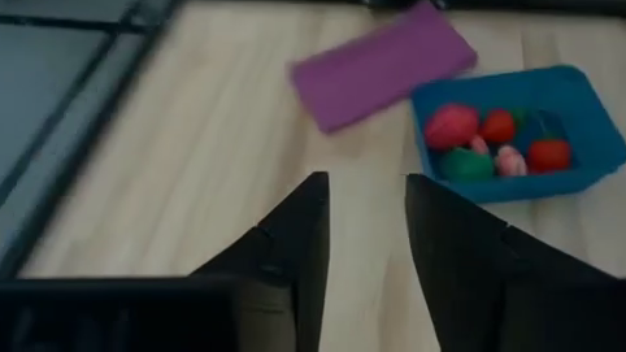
**Question:** The small red fruit at pixel (498,131) — how wide is it in reality?
**Answer:** 3.3 cm

**Question:** So how far away from us is the small red fruit at pixel (498,131) in this picture?
**Answer:** 45.0 cm

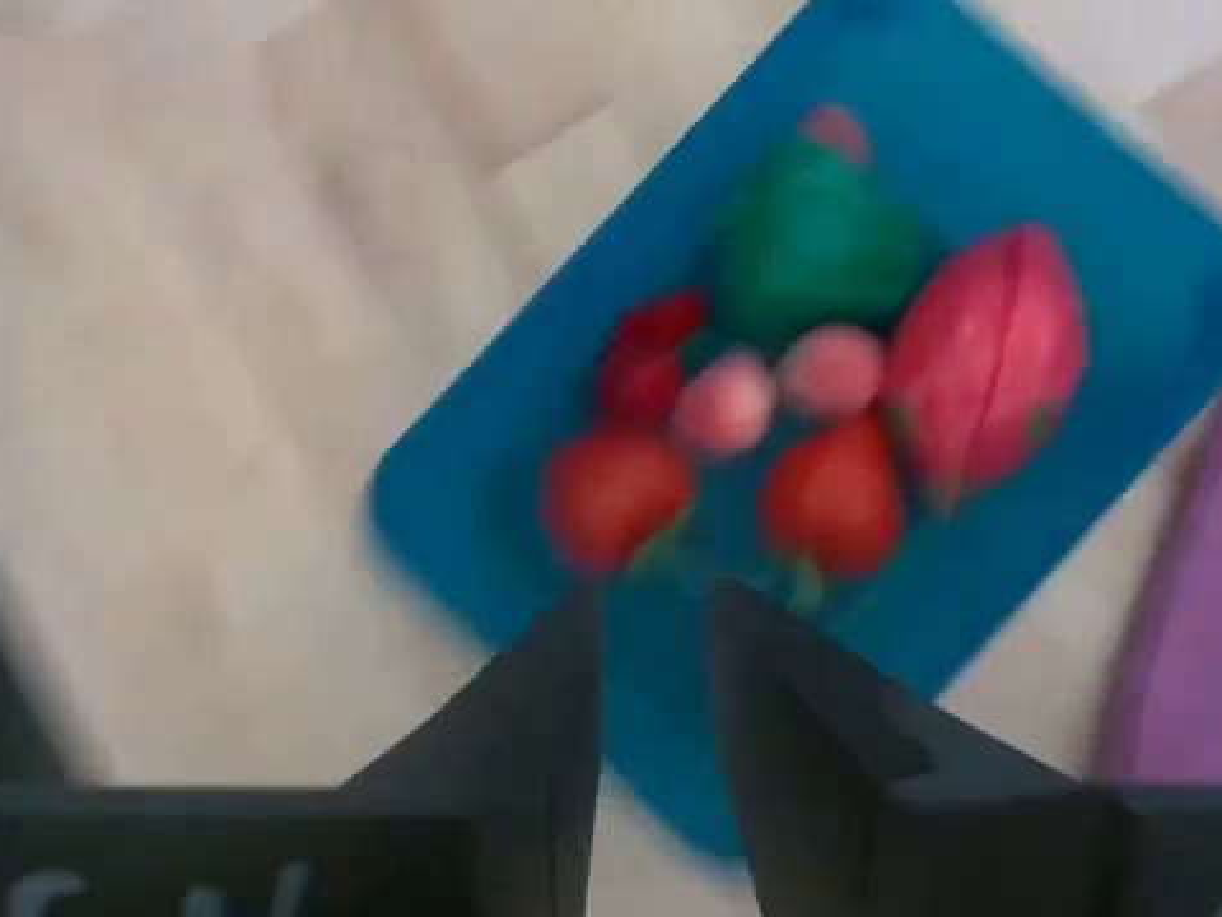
**Question:** The red berry at pixel (640,370) — how wide is it in reality?
**Answer:** 2.3 cm

**Question:** So how far away from us is the red berry at pixel (640,370) in this picture?
**Answer:** 22.8 cm

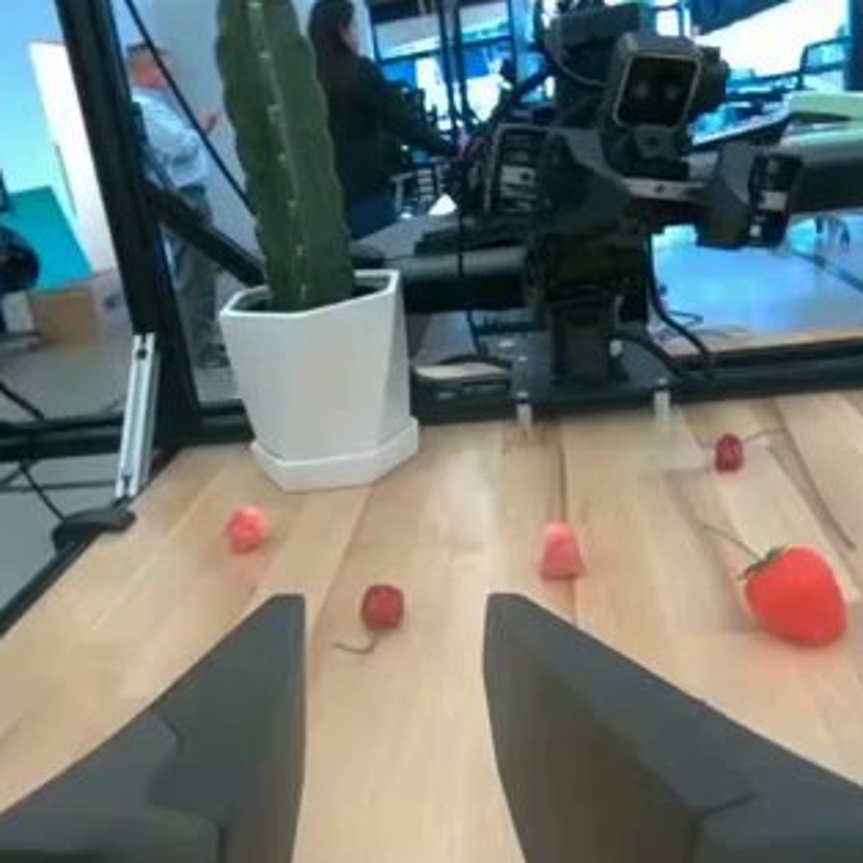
**Question:** The red strawberry at pixel (790,584) — how wide is it in reality?
**Answer:** 3.6 cm

**Question:** So how far away from us is the red strawberry at pixel (790,584) in this picture?
**Answer:** 39.9 cm

